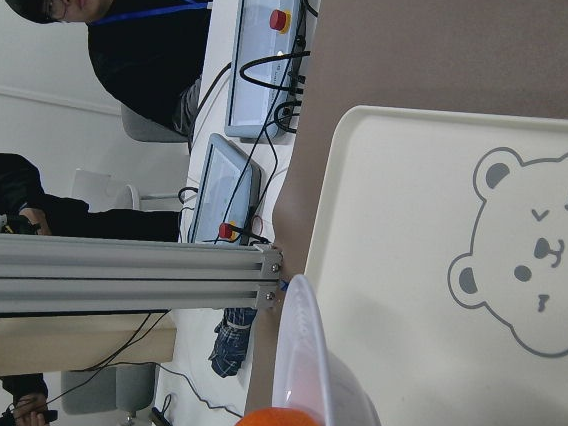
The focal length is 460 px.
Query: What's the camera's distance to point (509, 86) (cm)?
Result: I'd say 28.6 centimeters.
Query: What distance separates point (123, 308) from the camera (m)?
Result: I'd say 0.437 meters.
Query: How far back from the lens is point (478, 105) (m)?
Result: It's 0.305 meters away.
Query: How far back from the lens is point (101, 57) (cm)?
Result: Maybe 123.4 centimeters.
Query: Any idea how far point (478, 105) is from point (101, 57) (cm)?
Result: Just about 116.2 centimeters.
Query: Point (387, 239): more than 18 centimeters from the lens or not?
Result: Yes
